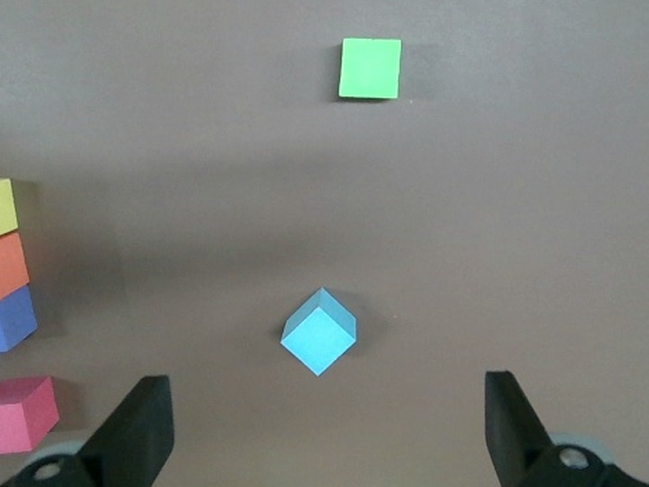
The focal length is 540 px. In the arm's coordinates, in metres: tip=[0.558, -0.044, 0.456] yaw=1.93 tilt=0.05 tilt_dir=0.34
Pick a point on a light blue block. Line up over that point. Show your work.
Light blue block: at (320, 333)
Spot straight below the gripper: (352, 172)
Gap right in the image ≈ -0.037 m
Gap up in the image ≈ -0.171 m
Image right, in the arm's axes = (cos(yaw), sin(yaw)) = (cos(1.93), sin(1.93)) = (-0.352, 0.936)
Image up, in the arm's axes = (-sin(yaw), cos(yaw)) = (-0.936, -0.352)
Move = gap right × image right + gap up × image up = -0.037 × (-0.352, 0.936) + (-0.171) × (-0.936, -0.352) = (0.173, 0.026) m
Target = tip + move = (0.558, -0.044) + (0.173, 0.026) = (0.731, -0.018) m
Distance to move = √(0.173² + 0.026²) = 0.175 m
Lined up before moving (within 0.02 m)? 0.175 ≥ 0.02, so no
